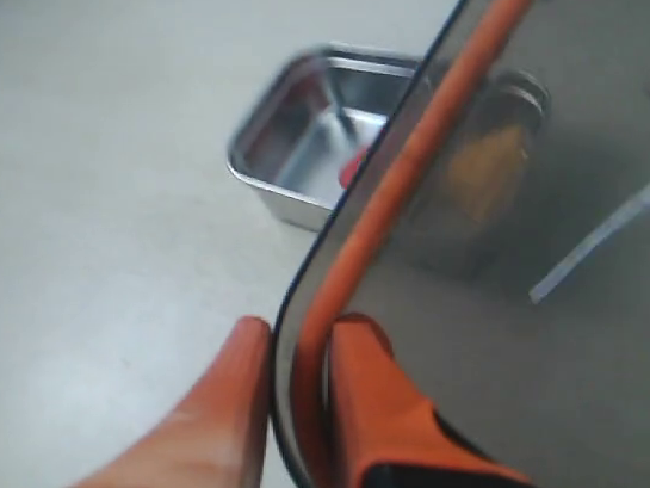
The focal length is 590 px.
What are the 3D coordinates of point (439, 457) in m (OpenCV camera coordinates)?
(0.014, 0.025, 0.073)

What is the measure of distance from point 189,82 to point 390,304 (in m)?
0.565

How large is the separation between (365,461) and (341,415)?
2.1 centimetres

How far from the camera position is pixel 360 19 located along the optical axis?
607 mm

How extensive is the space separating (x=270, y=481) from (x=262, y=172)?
23.8 cm

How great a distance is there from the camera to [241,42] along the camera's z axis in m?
0.644

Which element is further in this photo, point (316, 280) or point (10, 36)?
point (10, 36)

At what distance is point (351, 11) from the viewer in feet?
2.035

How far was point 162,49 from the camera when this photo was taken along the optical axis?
0.675 metres

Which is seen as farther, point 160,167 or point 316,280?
point 160,167

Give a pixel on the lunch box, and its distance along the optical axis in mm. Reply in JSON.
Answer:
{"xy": [286, 174], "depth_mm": 508}

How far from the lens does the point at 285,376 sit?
0.358 feet

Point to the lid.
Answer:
(548,241)

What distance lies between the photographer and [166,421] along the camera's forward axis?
8.0cm

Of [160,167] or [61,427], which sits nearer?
[61,427]

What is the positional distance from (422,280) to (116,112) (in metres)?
0.587

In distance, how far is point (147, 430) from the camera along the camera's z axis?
412 millimetres

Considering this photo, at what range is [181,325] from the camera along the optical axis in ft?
1.485

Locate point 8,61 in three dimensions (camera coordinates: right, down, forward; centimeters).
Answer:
(-41.2, -23.8, 74.7)
